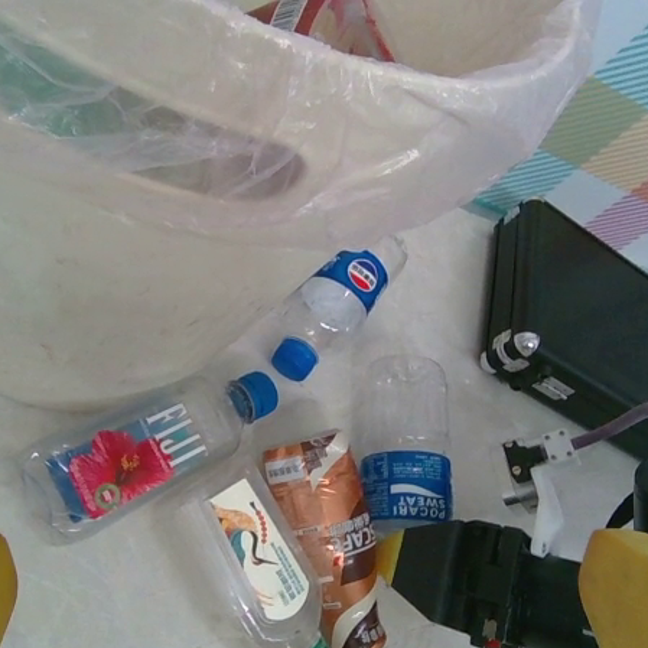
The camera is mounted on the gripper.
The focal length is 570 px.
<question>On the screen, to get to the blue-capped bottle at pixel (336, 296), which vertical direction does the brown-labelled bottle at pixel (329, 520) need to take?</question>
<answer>Up</answer>
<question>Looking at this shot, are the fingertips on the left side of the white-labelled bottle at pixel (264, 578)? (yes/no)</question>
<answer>No</answer>
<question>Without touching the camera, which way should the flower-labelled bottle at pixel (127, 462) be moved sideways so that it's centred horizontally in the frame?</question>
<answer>Right</answer>
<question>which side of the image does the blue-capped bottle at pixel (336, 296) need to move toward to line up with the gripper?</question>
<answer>Left</answer>
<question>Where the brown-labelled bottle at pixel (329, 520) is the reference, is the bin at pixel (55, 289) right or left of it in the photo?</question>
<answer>Left</answer>
